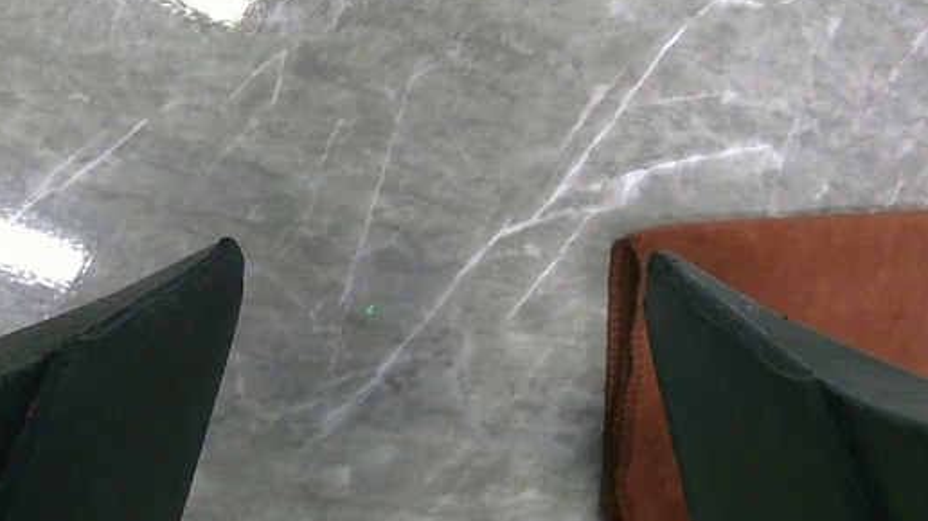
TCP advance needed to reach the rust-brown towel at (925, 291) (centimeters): 12.3
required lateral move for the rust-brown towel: right
